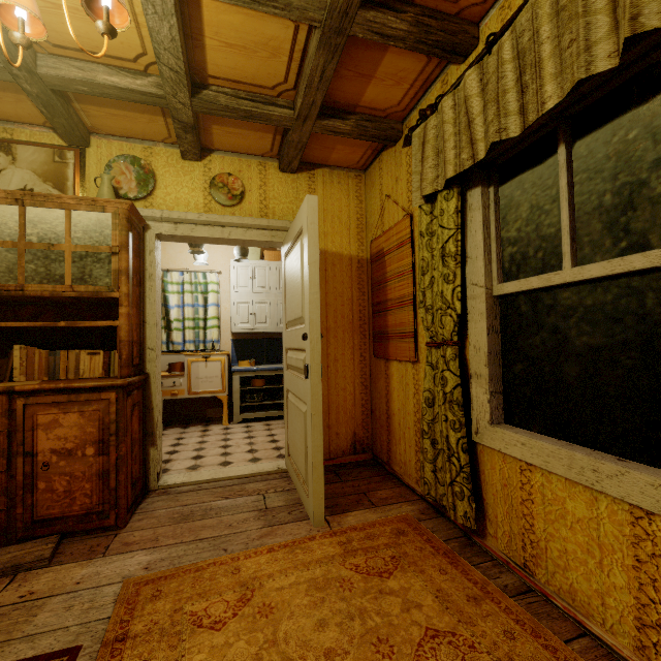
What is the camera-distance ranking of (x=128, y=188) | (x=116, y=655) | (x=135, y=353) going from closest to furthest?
1. (x=116, y=655)
2. (x=135, y=353)
3. (x=128, y=188)

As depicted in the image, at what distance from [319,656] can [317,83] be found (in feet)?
9.47

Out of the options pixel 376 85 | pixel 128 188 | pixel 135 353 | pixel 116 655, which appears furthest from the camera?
pixel 128 188

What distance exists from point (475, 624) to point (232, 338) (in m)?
4.80

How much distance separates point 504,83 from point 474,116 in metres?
0.19

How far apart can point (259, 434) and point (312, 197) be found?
318 cm

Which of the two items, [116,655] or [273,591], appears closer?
[116,655]

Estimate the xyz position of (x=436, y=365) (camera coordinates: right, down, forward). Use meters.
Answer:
(0.68, 0.22, 2.11)

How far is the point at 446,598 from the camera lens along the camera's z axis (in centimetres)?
148

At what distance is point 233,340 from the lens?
215 inches

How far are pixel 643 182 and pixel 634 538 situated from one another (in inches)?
49.8

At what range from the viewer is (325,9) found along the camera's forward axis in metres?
1.62

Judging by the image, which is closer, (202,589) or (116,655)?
(116,655)

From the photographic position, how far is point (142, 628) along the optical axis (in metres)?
1.36

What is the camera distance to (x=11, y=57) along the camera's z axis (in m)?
1.84

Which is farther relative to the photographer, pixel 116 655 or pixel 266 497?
pixel 266 497

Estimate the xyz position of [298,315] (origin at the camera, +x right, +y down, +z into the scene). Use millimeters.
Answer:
(-229, -109, 2404)

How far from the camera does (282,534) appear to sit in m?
2.04

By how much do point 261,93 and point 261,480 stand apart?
3.00m

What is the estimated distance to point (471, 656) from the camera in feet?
3.98

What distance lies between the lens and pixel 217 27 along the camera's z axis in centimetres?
182

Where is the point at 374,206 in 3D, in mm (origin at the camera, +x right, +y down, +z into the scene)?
(423, -1198, 3182)

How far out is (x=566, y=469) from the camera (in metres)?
1.36
